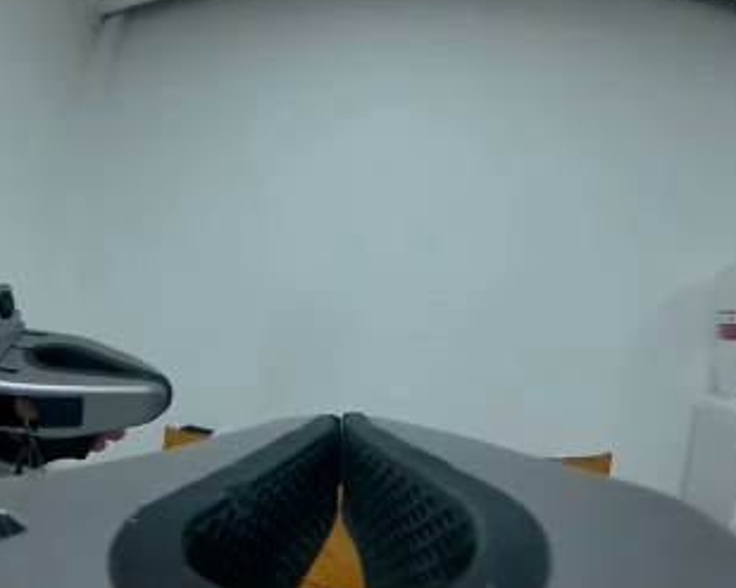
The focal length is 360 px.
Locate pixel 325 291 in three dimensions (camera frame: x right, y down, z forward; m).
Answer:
(-0.174, -0.008, 1.471)

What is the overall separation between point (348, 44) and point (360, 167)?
680mm

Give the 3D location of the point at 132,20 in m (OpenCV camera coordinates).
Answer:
(-1.547, -1.766, 1.660)

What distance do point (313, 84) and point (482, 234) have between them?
1.046 meters

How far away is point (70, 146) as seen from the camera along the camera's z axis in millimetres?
1595

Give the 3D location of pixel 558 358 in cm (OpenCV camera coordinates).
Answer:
(74.5, 26.5, 136.1)

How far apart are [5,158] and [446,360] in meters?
2.301

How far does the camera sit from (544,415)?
135.6cm

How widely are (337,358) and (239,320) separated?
452 millimetres

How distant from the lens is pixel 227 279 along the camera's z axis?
59.81 inches

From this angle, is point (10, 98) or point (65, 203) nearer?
point (10, 98)

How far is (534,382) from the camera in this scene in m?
1.367

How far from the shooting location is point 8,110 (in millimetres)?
1156

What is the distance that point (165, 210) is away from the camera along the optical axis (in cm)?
156.8

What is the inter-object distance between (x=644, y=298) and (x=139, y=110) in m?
2.651

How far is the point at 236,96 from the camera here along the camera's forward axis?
1.553 metres

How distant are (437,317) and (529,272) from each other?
0.410 metres

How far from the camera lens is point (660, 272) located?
52.06 inches

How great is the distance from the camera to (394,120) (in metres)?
1.468
